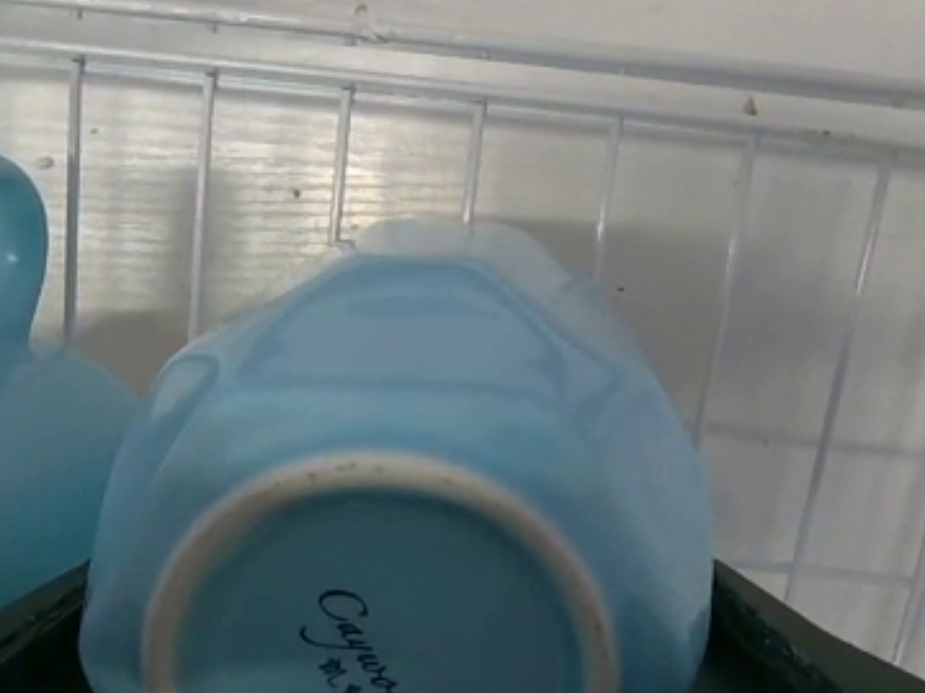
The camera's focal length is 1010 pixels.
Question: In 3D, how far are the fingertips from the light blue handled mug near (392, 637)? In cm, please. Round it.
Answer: ~5 centimeters

